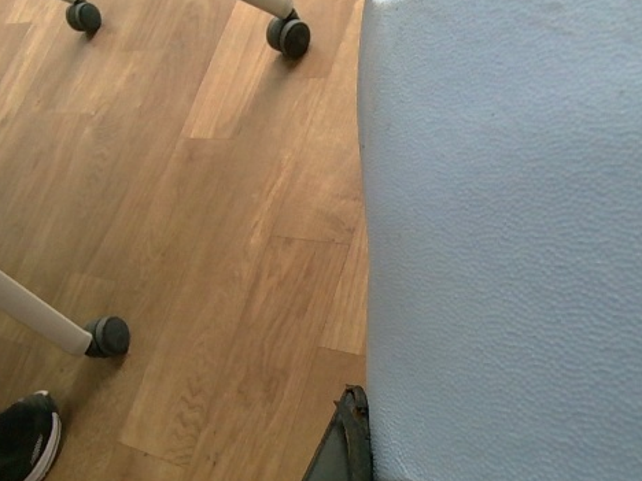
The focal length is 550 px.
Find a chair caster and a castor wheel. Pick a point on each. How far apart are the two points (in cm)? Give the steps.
Chair caster: at (82, 14), depth ≈ 96.4 cm
Castor wheel: at (110, 332), depth ≈ 68.4 cm
Gap across the image ≈ 56.6 cm
Depth gap = 96.4 - 68.4 = 28.0 cm
Distance = √(gap across the image² + depth gap²) = √(56.6² + 28.0²) = 63.1 cm
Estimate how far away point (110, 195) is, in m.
0.818
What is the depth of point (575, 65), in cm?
6.1
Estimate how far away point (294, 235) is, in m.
0.658
